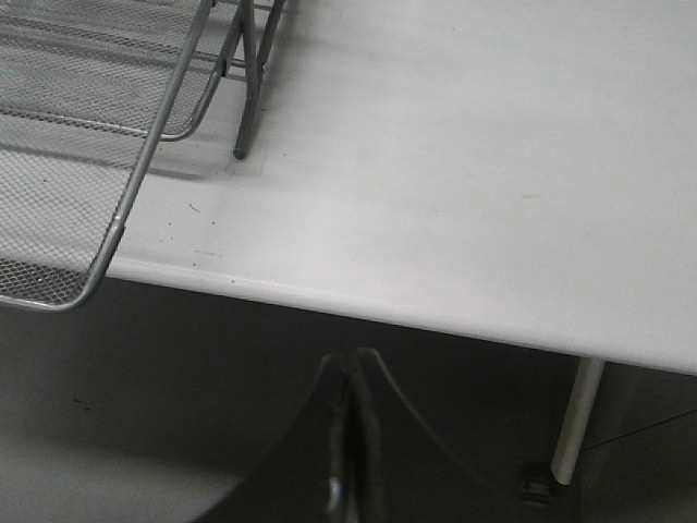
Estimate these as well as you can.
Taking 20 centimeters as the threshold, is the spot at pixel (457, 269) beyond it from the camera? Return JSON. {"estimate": true}
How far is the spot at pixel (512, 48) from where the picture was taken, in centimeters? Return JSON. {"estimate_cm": 54.0}
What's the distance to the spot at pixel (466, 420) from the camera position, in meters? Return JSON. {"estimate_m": 1.080}
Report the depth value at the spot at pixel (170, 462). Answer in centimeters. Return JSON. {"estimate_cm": 107.0}
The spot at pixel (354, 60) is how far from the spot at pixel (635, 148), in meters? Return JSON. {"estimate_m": 0.270}
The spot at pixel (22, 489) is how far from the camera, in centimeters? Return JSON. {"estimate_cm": 103.3}
